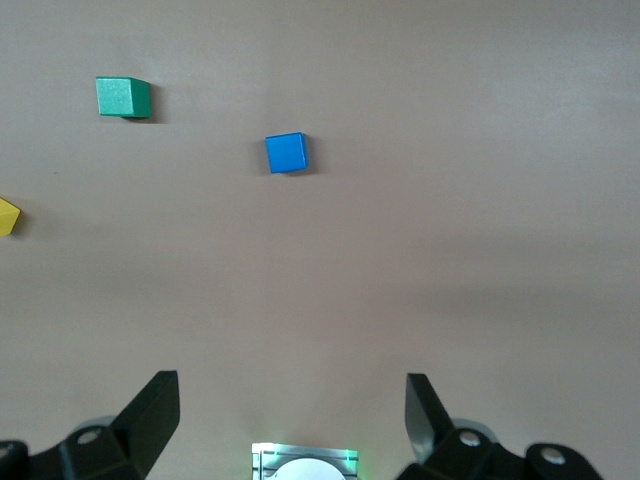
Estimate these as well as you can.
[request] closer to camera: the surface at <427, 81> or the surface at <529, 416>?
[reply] the surface at <427, 81>
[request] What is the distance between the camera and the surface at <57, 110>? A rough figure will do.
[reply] about 0.57 m
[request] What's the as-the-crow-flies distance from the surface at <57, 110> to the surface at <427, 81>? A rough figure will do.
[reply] about 0.54 m
